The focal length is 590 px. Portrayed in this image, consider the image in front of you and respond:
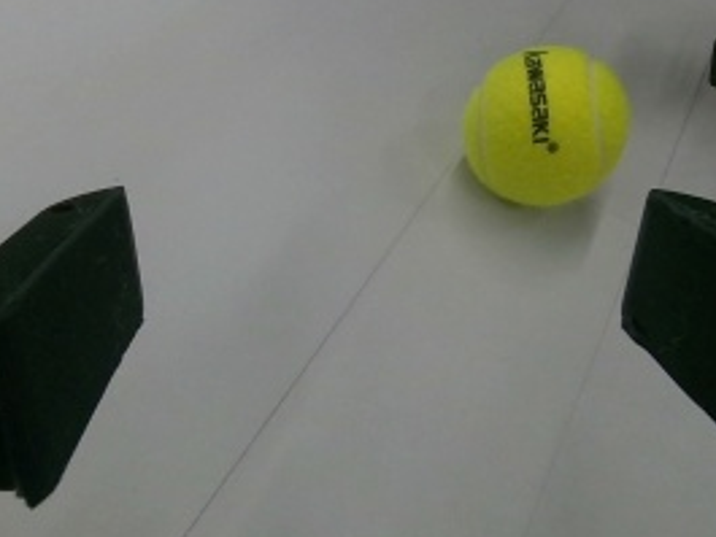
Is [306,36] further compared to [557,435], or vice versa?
[306,36]

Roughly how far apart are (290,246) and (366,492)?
9.9 cm

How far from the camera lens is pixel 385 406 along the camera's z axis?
0.681 feet

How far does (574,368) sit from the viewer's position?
9.05 inches

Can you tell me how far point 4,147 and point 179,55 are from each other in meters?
0.094

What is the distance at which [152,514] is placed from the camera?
17.5 centimetres

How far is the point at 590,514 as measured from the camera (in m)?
0.199

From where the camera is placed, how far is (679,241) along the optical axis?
2.97 inches

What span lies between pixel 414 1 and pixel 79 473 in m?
0.303

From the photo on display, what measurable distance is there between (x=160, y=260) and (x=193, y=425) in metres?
0.066

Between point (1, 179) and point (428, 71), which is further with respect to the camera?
point (428, 71)

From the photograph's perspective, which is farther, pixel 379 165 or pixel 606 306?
pixel 379 165

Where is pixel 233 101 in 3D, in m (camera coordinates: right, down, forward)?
(-0.059, -0.079, 0.276)

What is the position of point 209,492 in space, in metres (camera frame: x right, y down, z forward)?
(-0.047, 0.070, 0.182)

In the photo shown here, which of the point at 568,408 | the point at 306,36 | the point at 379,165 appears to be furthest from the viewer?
the point at 306,36

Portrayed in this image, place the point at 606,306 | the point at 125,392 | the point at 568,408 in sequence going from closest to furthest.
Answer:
1. the point at 125,392
2. the point at 568,408
3. the point at 606,306

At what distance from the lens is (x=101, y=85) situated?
0.875 ft

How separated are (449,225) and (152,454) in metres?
0.150

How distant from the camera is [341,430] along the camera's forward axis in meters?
0.200

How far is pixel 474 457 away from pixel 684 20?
13.49 inches

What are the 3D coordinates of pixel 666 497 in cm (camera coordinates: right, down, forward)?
(10.8, 8.1, 20.7)

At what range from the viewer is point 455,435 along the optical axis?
0.206m

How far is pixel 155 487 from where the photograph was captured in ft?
0.590
